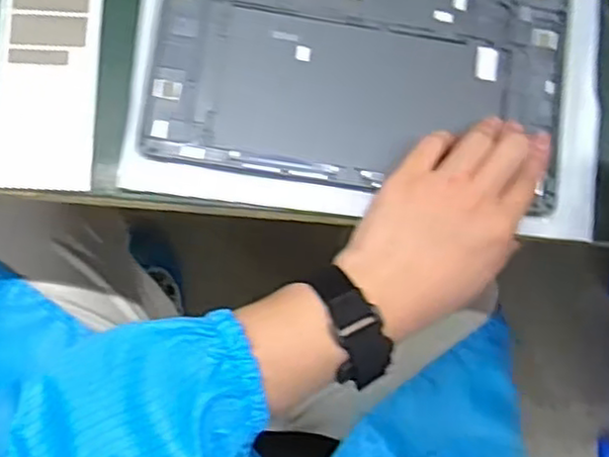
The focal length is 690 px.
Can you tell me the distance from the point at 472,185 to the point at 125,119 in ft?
0.680

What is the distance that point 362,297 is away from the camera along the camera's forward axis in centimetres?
37.1

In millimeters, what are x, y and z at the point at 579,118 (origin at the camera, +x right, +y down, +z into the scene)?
(173, -70, 442)

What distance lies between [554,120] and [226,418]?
27.4 centimetres

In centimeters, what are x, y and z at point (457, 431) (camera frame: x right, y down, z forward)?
(12.0, 16.0, 54.7)

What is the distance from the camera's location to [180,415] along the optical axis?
1.086 feet

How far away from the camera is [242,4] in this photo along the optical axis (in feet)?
1.411

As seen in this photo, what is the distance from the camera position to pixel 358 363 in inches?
14.45

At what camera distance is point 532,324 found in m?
1.203

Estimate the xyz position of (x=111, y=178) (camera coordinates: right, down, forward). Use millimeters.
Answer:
(-115, -30, 405)

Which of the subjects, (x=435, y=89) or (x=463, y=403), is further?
(x=463, y=403)

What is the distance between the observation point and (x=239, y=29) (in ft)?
1.403

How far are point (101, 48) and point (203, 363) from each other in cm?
20.6

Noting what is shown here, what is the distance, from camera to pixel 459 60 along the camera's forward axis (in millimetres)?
444

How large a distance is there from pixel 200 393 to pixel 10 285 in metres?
0.310

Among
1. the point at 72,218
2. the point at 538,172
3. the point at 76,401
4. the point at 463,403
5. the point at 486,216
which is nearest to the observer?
the point at 76,401

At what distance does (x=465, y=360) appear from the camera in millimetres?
578

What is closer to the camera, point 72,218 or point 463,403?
point 463,403

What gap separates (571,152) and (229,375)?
255mm

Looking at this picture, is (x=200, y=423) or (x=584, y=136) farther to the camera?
(x=584, y=136)

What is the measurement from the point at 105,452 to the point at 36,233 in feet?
1.167

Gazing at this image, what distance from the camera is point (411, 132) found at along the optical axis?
1.420ft

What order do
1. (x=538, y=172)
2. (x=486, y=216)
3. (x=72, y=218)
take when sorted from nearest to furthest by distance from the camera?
1. (x=486, y=216)
2. (x=538, y=172)
3. (x=72, y=218)
